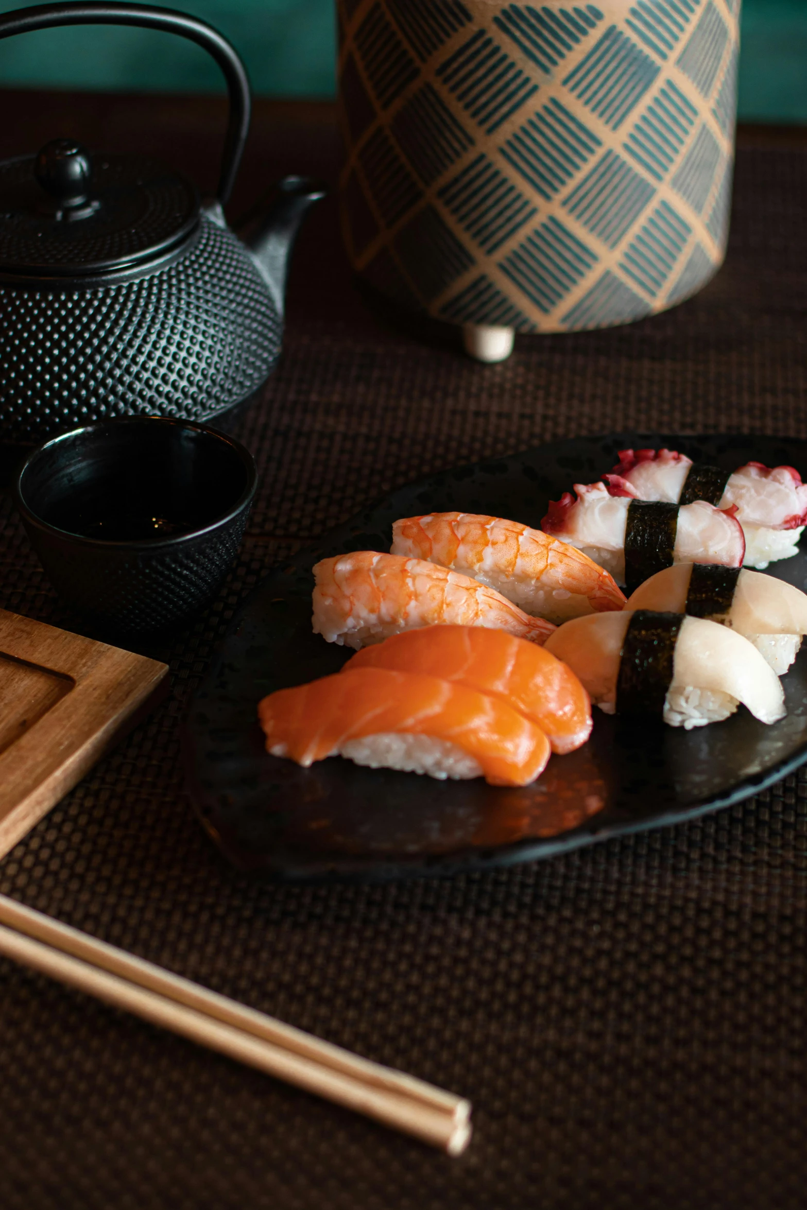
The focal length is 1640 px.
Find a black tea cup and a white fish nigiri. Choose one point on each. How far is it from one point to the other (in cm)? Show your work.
Black tea cup: pixel (136, 518), depth ≈ 50.9 cm
White fish nigiri: pixel (692, 675), depth ≈ 44.0 cm
Gap across the image ≈ 16.7 cm
Depth gap = 50.9 - 44.0 = 6.9 cm
Total distance = √(gap across the image² + depth gap²) = √(16.7² + 6.9²) = 18.1 cm
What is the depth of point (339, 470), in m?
0.58
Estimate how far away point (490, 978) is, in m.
0.41
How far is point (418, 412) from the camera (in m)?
0.61
